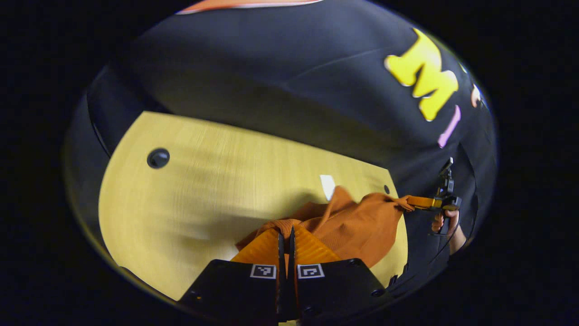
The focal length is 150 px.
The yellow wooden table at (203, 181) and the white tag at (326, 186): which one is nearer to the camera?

the yellow wooden table

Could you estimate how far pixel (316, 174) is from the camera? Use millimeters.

401 millimeters

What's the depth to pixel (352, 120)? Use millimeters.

322 millimeters

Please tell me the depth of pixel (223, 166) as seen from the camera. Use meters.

0.294 meters

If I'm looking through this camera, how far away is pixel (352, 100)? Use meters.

0.262 meters

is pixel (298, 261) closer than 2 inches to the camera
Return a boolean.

false

